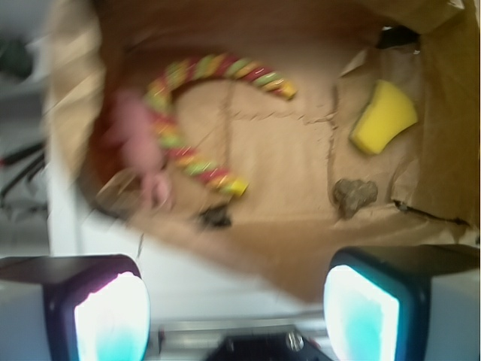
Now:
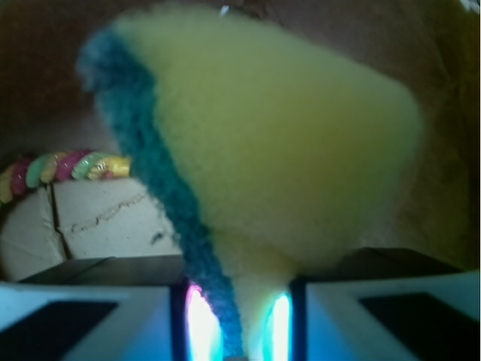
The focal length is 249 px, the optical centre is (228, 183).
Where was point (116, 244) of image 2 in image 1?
[258, 137]
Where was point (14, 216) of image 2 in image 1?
[199, 89]
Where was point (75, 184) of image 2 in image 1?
[248, 88]
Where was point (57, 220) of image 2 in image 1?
[227, 105]
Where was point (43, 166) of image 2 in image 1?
[242, 66]
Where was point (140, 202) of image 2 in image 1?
[283, 118]
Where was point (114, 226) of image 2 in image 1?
[262, 125]
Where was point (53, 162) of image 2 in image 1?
[249, 67]
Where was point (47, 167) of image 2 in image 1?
[245, 68]
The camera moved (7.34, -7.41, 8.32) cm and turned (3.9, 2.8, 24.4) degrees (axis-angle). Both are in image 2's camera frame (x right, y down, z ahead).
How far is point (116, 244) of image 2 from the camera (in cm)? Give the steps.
Match in image 1: (258, 137)
Lens distortion: small
Without the rotation = (258, 137) rotated by (-3.9, -2.8, -24.4) degrees = (228, 148)
Parallax in x = 228 − 116 = 112 px
Pixels from centre = 228 − 228 = 0 px
Depth = (focal length × move right − pixels from centre × move ahead) / parallax = (249 × 7.34 − 0 × 8.32) / 112 = (1827.66 − 0) / 112 = 1827.66 / 112 = 16.3 cm
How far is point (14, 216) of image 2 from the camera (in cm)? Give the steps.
Match in image 1: (199, 89)
Lens distortion: too large to triangulate
Estimated depth ≈ 15.5 cm
